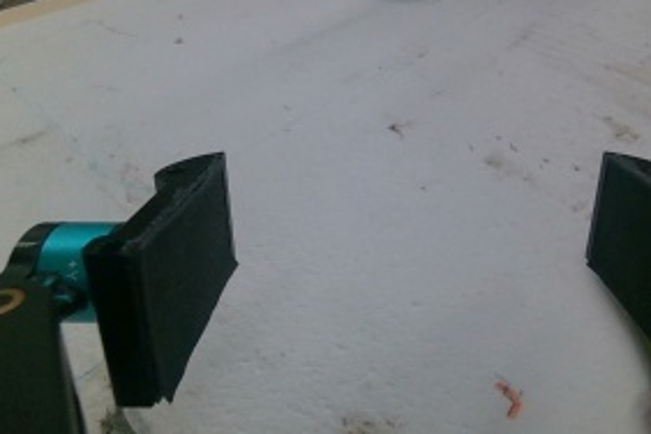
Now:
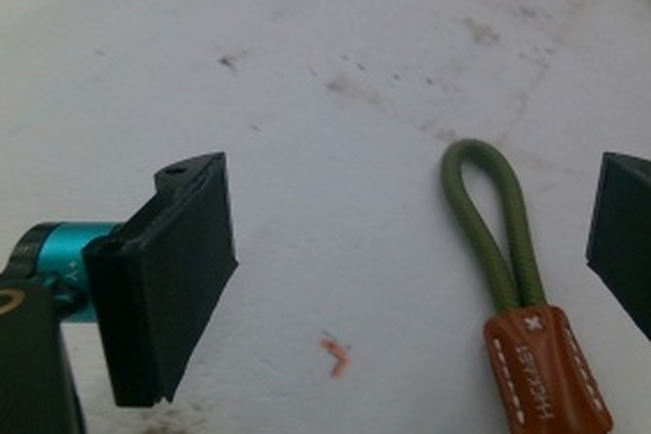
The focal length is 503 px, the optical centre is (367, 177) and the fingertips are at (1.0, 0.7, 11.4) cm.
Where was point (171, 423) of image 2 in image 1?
[368, 433]
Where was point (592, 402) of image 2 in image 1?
out of view
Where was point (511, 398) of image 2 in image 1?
out of view
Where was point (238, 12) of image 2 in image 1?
[402, 87]
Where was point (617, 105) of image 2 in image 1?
out of view
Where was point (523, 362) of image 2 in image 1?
out of view
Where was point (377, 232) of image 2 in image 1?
[539, 294]
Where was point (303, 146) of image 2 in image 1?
[467, 210]
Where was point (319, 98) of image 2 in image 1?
[478, 170]
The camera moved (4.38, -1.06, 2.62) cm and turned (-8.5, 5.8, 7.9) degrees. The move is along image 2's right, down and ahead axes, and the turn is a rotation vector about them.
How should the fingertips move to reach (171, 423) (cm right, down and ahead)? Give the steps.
Match in image 1: (368, 433)
Lens distortion: small
Corrected for the turn = (368, 433) rotated by (8.5, -5.8, -7.9) degrees = (347, 347)
Disparity in x = 347 − 171 = 176 px
Pixels from centre = 347 − 367 = -20 px
Depth = (focal length × move right − pixels from centre × move ahead) ÷ disparity = (503 × 4.38 − (-20) × 2.62) ÷ 176 = (2203.14 − (-52.4)) ÷ 176 = 2255.54 ÷ 176 = 12.8 cm
Right of the camera = (x − centre x) × depth ÷ focal length = (171 − 367) × 12.8 ÷ 503 = -5.0 cm
Down from the camera = (y − centre y) × depth ÷ focal length = (423 − 177) × 12.8 ÷ 503 = 6.3 cm
From the fingertips = (right, down, depth) − fingertips = (-5.0, 6.3, 12.8) − (1.0, 0.7, 11.4) = (-6.0, 5.6, 1.4) cm
Would the fingertips close on that exact spot? no
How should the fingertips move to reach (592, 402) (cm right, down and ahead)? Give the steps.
Match in image 1: out of view, so can't triangulate
Depth by eye ≈ 12.0 cm
Right of the camera = (x − centre x) × depth ÷ focal length = (592 − 367) × 12.0 ÷ 503 = 5.4 cm
Down from the camera = (y − centre y) × depth ÷ focal length = (402 − 177) × 12.0 ÷ 503 = 5.4 cm
From the fingertips = (right, down, depth) − fingertips = (5.4, 5.4, 12.0) − (1.0, 0.7, 11.4) = (4.4, 4.7, 0.6) cm
Would the fingertips close on that exact spot? no
